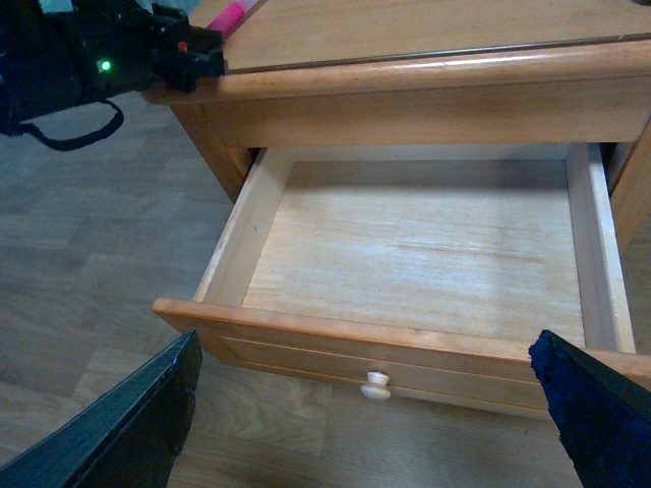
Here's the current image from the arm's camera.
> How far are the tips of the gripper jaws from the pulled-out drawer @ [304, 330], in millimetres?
The gap is 203 millimetres.
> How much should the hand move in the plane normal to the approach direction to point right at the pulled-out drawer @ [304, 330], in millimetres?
You'd move 24 millimetres left and 132 millimetres down.
